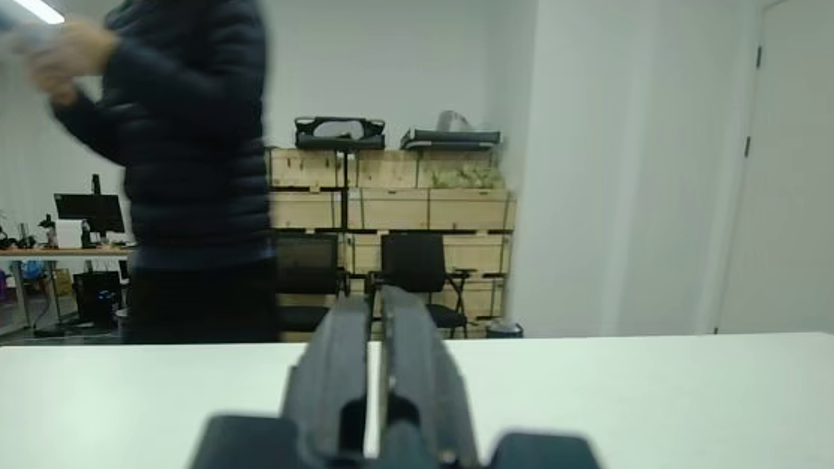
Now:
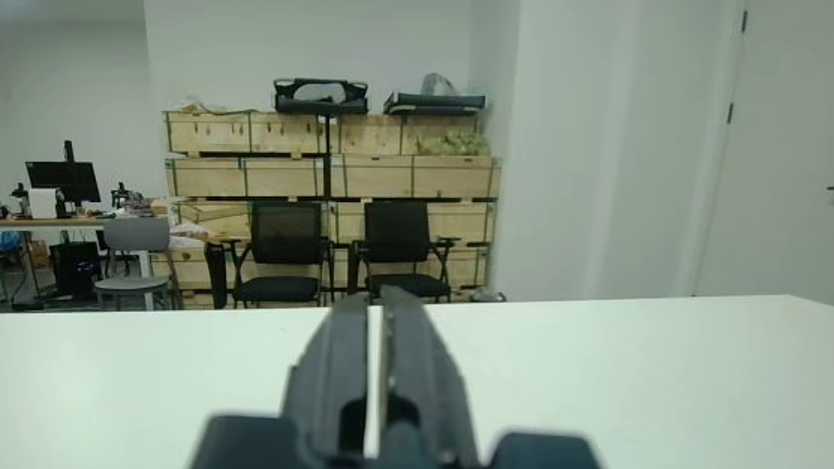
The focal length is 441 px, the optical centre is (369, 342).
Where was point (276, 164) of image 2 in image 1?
[295, 197]
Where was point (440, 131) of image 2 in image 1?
[456, 165]
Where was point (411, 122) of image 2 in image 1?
[426, 157]
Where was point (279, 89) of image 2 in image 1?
[299, 126]
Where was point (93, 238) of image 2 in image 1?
[116, 268]
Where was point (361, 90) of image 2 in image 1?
[379, 127]
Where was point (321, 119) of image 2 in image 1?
[339, 154]
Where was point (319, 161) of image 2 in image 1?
[337, 194]
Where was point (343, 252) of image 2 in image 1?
[359, 282]
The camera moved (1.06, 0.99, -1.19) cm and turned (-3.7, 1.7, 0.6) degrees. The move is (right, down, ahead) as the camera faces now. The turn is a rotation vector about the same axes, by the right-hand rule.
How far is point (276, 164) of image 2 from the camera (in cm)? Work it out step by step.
In image 1: (295, 197)
Lens distortion: small
Corrected for the turn = (295, 197) rotated by (3.7, -1.7, -0.6) degrees = (278, 165)
Parallax in x = 278 - 276 = 2 px, too small to triangulate
Depth: about 262.4 cm
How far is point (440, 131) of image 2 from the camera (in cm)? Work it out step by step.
In image 1: (456, 165)
Lens distortion: small
Corrected for the turn = (456, 165) rotated by (3.7, -1.7, -0.6) degrees = (443, 131)
Parallax in x = 443 - 440 = 3 px, too small to triangulate
Depth: about 268.1 cm
